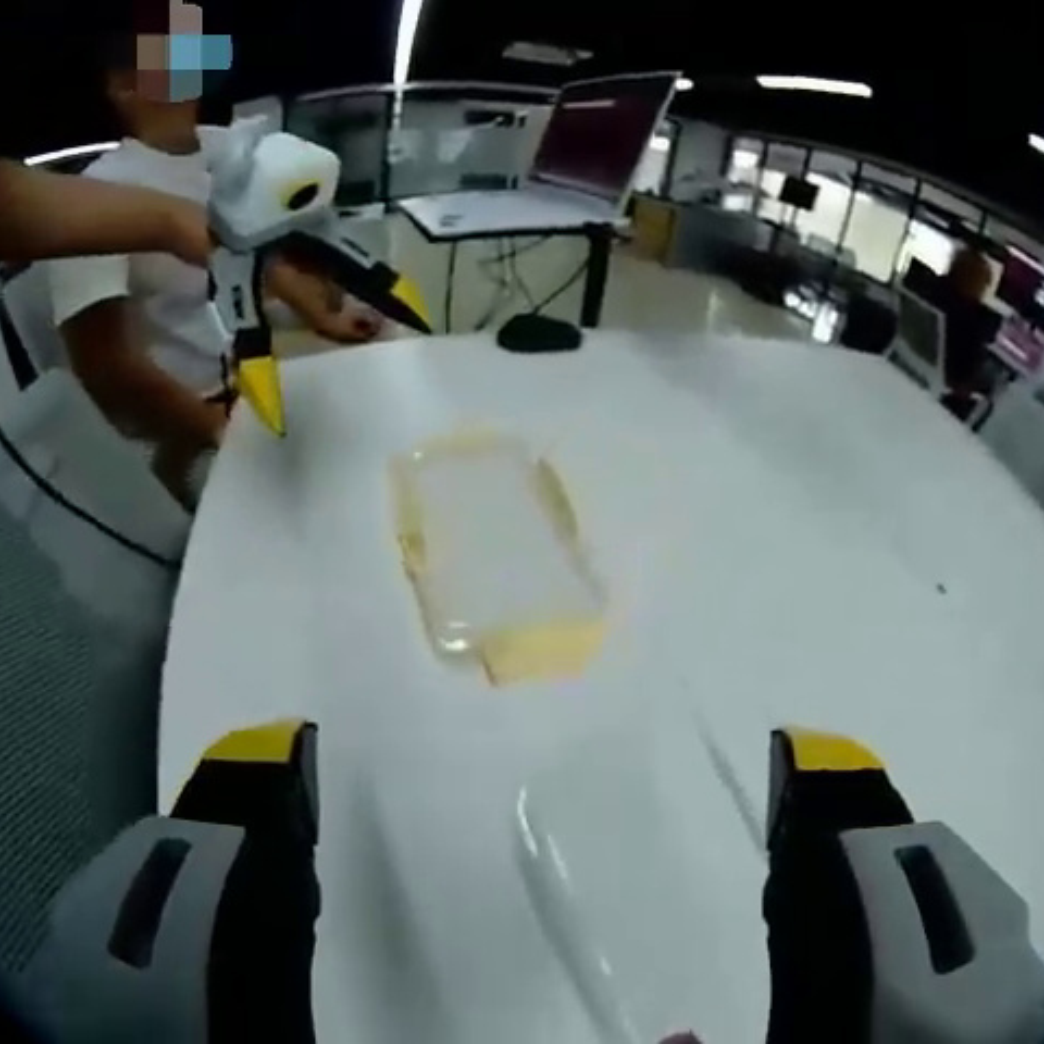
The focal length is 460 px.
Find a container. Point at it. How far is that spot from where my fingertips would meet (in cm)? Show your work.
Where the fingertips would meet: at (573, 716), depth ≈ 12.8 cm
Container: at (494, 551), depth ≈ 28.7 cm
Ahead = object depth - fingertip depth = 28.7 - 12.8 = 15.9 cm
Right of the fingertips ≈ -3.7 cm
Down from the fingertips ≈ -4.1 cm
Straight-line distance = √(ahead² + right² + down²) = √(15.9² + (-3.7)² + (-4.1)²) = 16.8 cm
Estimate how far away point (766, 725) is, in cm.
21.3
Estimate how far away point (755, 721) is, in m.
0.215
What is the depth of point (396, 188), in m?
3.917
